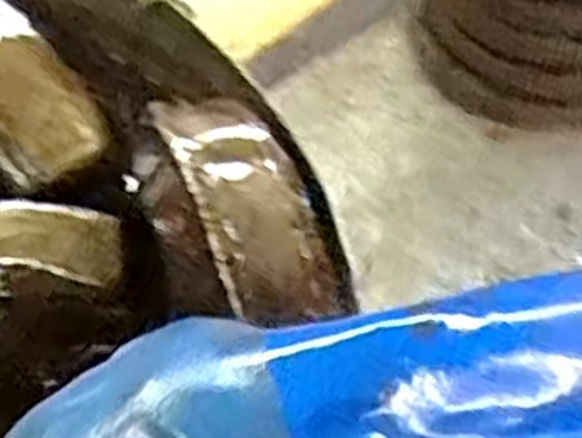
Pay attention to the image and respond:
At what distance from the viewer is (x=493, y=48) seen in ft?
3.67

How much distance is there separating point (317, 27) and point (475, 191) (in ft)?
0.86

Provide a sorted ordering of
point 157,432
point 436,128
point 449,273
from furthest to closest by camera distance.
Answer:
1. point 436,128
2. point 449,273
3. point 157,432

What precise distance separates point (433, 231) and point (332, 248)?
531 millimetres

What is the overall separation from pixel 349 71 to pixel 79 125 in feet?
1.90

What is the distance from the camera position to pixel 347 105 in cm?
110.8

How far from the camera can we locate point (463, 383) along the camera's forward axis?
1.022 ft

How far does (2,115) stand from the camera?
567 mm

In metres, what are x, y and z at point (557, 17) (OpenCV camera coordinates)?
(0.275, -0.207, 1.062)

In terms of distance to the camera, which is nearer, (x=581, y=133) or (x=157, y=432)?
(x=157, y=432)

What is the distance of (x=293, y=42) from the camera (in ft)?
3.93

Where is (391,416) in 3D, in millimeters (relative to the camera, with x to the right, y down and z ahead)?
(31, 60, 308)

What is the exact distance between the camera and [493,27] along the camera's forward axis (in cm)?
109.8

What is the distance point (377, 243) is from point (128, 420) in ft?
2.37

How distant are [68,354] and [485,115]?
2.525ft

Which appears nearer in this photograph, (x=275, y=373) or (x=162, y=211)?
(x=275, y=373)

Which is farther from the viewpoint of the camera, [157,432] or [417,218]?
[417,218]

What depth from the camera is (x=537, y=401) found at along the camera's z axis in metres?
0.31

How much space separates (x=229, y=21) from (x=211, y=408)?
1.12 m

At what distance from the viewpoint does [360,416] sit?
309 millimetres

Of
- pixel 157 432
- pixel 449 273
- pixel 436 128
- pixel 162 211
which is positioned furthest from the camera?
pixel 436 128

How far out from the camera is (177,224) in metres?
0.53

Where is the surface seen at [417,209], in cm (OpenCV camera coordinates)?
(13.2, -0.9, 106.0)
